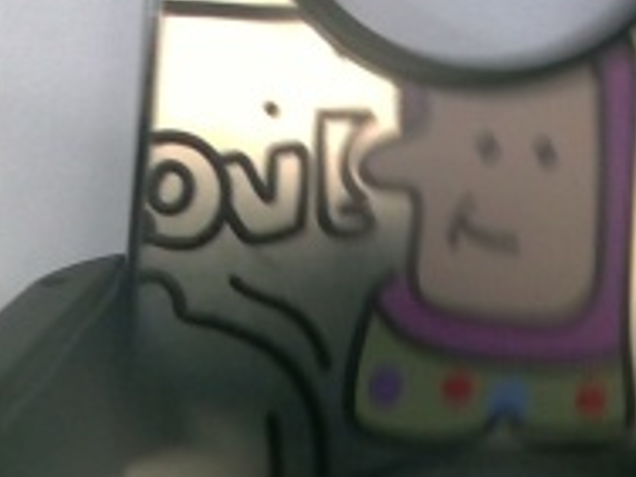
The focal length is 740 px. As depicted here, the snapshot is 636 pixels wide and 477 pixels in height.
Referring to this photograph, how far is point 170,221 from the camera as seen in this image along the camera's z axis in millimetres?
81

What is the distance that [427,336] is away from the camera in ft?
0.25

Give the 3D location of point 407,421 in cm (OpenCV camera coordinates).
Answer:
(1.0, 1.9, 7.7)

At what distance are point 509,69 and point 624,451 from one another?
0.139 ft

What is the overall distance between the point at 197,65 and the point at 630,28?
0.05 m

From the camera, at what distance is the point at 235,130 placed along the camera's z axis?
81 millimetres

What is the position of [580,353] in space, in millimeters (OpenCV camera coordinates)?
(27, 12, 75)

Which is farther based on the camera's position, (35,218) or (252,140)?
(35,218)

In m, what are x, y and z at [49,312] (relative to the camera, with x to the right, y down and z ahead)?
(-0.027, 0.008, 0.077)

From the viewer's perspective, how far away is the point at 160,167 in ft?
0.27

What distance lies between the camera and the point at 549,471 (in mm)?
75

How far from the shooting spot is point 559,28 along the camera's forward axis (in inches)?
3.14

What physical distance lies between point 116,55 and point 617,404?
3.02 inches

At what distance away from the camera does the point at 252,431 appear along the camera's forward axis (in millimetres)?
80

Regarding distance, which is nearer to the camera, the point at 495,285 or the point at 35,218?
the point at 495,285

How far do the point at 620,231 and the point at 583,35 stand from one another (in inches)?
0.90

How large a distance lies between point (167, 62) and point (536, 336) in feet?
0.16

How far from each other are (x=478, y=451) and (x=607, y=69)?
4.2 cm

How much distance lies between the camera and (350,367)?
7.8cm

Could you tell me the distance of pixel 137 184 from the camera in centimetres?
8.2
